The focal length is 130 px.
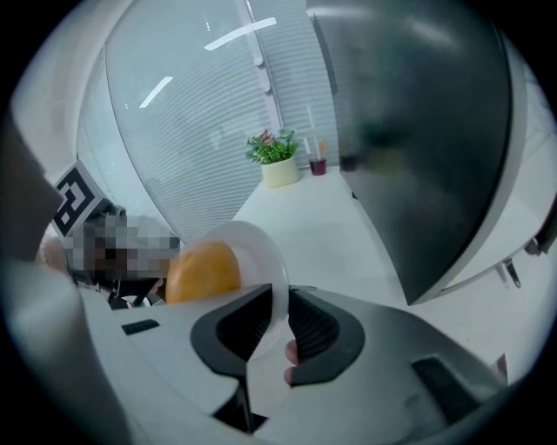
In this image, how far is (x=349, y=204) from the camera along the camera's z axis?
0.828ft

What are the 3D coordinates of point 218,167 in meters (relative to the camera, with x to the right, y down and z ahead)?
(-0.301, -0.256, 0.582)

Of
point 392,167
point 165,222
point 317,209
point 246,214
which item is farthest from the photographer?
point 165,222

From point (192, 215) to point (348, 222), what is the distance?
95.3 centimetres

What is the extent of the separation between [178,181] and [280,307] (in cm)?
88.9

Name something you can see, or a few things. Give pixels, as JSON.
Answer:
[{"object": "round orange food", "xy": [202, 272]}, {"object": "plate", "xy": [257, 248]}]

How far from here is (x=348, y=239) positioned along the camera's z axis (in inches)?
7.27

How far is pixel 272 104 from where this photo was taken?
1.226ft

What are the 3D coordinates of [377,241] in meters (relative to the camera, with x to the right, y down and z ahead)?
(0.143, 0.032, 0.166)

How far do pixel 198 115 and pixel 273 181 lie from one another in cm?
47.7

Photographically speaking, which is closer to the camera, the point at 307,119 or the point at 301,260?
the point at 301,260

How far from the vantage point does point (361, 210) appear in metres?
0.23

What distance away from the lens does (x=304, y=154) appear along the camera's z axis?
457mm

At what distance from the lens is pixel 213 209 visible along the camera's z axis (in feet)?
2.47

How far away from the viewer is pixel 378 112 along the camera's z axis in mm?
90

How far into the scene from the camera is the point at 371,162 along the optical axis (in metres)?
0.14

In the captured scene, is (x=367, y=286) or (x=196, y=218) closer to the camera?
(x=367, y=286)

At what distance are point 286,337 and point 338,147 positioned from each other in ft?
1.23
